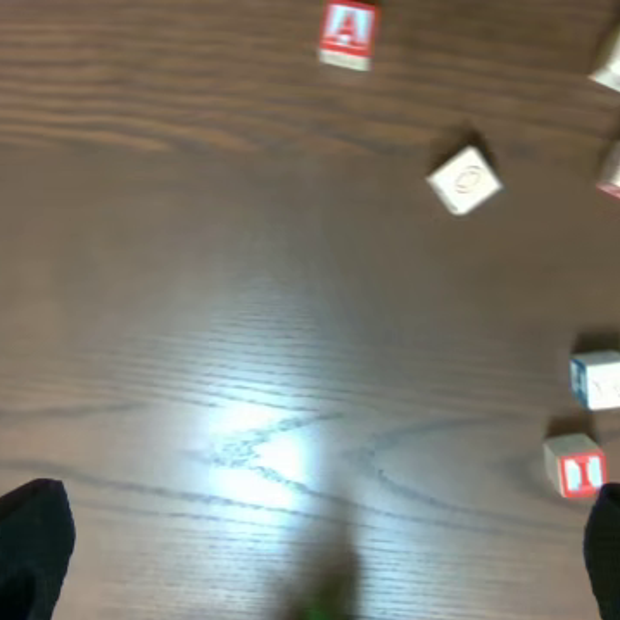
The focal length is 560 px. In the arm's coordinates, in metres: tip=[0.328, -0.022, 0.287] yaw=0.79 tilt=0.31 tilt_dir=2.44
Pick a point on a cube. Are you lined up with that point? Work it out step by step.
Cube: pixel (347, 35)
Going straight down, the gripper lands at: (333, 299)
Error right in the picture: about 0.007 m
Error up in the picture: about 0.163 m
Picture right, in the arm's axes = (cos(yaw), sin(yaw)) = (cos(0.79), sin(0.79)) = (0.704, 0.710)
Picture up, in the arm's axes = (-sin(yaw), cos(yaw)) = (-0.710, 0.704)
Move = error right * picture right + error up * picture up = 0.007 * (0.704, 0.710) + 0.163 * (-0.710, 0.704) = (-0.111, 0.120) m
New position = tip + move = (0.328, -0.022) + (-0.111, 0.120) = (0.217, 0.098) m
Length of the move = sqrt((-0.111)^2 + 0.120^2) = 0.163 m
Lined up (within 0.02 m)? 0.163 >= 0.02, so no
